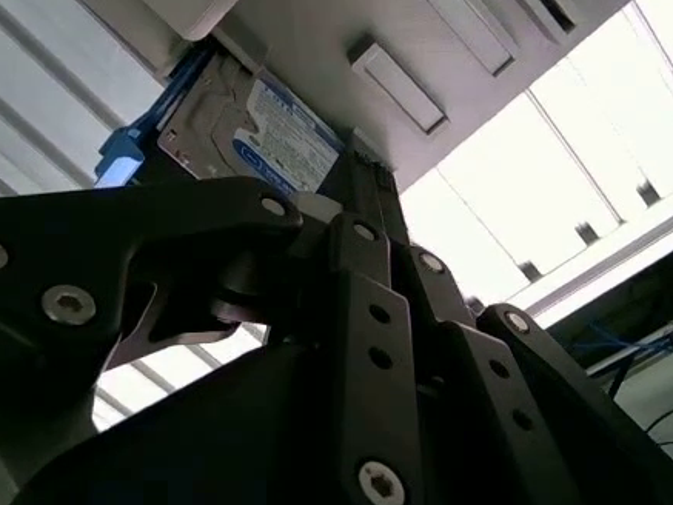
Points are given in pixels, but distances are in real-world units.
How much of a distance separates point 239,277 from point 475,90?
0.765 ft

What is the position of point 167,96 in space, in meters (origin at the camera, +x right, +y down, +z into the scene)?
(-0.059, -0.054, 0.208)

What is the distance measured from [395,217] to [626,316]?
132.2 cm

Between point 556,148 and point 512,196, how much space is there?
36 mm

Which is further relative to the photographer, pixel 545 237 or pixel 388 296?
pixel 545 237

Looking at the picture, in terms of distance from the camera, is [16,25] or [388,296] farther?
[16,25]

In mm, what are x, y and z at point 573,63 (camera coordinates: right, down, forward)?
(122, -97, 314)

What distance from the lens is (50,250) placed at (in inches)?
3.25

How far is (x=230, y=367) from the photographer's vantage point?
0.084m

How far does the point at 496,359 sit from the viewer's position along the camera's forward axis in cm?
10.0

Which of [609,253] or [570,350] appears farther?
[570,350]

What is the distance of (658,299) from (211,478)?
1.391 metres

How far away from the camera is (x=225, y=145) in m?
0.199

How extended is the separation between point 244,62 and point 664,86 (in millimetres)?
221

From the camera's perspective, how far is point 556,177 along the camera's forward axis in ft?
1.140

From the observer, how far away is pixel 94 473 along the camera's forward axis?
0.061 metres

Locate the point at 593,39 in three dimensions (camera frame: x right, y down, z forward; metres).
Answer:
(0.130, -0.108, 0.308)

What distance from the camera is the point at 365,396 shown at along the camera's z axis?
0.078 m

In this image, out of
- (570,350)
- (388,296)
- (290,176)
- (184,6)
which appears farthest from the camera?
(570,350)

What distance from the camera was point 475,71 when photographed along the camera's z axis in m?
0.306

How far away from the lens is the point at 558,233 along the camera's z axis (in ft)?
1.202

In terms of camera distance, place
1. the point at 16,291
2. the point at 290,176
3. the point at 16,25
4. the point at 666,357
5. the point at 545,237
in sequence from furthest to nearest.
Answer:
the point at 666,357
the point at 545,237
the point at 16,25
the point at 290,176
the point at 16,291

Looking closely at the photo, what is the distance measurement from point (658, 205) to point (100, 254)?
0.351 meters
